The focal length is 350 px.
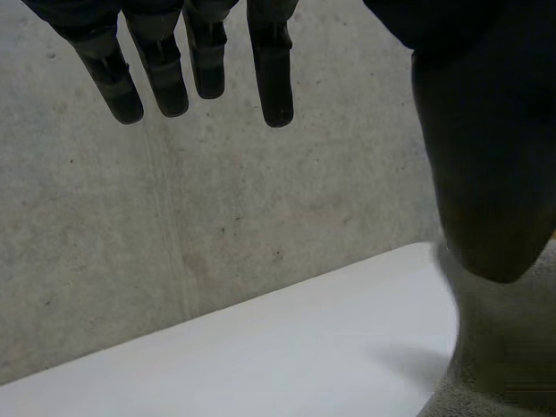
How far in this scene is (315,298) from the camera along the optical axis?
67.3cm

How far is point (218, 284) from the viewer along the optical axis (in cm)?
68.8

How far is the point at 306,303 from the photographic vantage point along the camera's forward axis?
0.654 m

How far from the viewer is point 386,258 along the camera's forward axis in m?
0.853

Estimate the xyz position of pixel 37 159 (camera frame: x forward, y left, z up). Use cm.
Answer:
(54.4, 37.7, 7.7)

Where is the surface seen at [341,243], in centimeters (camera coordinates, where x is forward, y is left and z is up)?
(84.5, -15.1, -8.4)

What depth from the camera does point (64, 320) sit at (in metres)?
0.555

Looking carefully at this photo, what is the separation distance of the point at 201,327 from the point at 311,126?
49.4cm

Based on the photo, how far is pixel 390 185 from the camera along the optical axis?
93.6cm

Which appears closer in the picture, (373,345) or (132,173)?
(373,345)

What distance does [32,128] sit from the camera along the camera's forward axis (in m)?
0.542

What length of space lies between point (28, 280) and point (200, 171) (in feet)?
1.085

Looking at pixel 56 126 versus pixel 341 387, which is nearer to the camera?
pixel 341 387

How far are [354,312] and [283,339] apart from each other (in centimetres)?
13.6

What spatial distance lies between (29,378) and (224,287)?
0.334 metres

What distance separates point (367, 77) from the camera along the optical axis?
2.978 ft

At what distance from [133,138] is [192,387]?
41.9cm

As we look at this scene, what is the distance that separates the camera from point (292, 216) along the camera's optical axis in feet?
2.553

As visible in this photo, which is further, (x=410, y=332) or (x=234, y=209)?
(x=234, y=209)

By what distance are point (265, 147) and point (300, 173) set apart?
10.2 cm

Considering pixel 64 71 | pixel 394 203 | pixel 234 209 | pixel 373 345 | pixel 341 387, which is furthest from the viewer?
pixel 394 203

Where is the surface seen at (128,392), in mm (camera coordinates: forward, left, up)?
(445, 192, -237)

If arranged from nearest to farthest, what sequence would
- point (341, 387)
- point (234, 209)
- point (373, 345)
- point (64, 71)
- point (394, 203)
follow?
point (341, 387) → point (373, 345) → point (64, 71) → point (234, 209) → point (394, 203)
